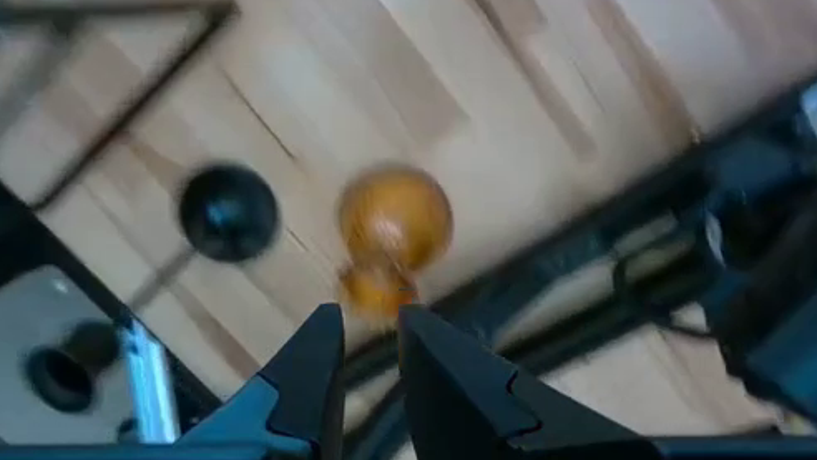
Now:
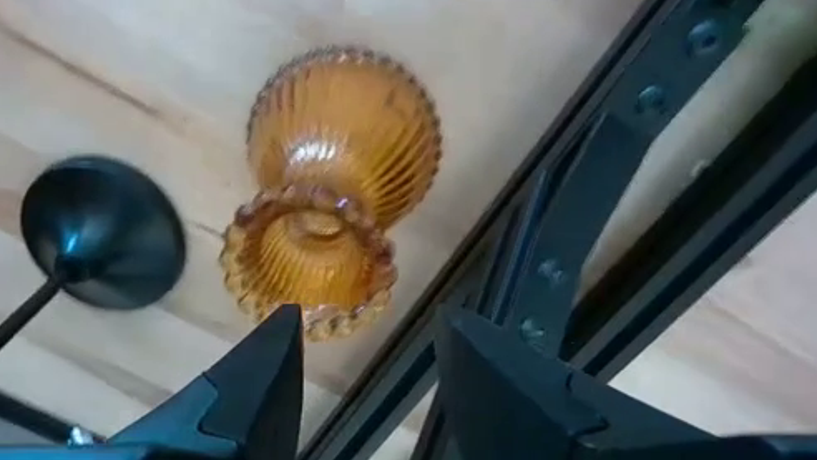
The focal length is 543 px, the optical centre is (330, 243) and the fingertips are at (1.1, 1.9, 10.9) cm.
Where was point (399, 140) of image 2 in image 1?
[425, 224]
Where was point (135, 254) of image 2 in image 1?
[249, 235]
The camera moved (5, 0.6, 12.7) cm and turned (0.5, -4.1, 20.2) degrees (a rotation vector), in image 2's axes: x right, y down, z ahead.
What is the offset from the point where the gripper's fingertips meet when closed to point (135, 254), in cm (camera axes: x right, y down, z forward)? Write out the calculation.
In image 1: (249, 235)
Lens distortion: small
With the camera's turn undone = (249, 235) rotated by (-0.5, 4.1, -20.2) degrees = (291, 261)
Parallax in x = 291 - 135 = 156 px
Pixels from centre = 291 - 330 = -39 px
Depth = (focal length * move right - pixels from centre * move ahead) / parallax = (543 * 5 - (-39) * 12.7) / 156 = (2715 - (-495.3)) / 156 = 3210.3 / 156 = 20.6 cm
Right of the camera = (x - centre x) * depth / focal length = (135 - 330) * 20.6 / 543 = -7.4 cm
Down from the camera = (y - centre y) * depth / focal length = (254 - 243) * 20.6 / 543 = 0.4 cm
From the fingertips = (right, down, depth) - fingertips = (-7.4, 0.4, 20.6) - (1.1, 1.9, 10.9) = (-8.5, -1.5, 9.7) cm
Is that point where the fingertips would close? no
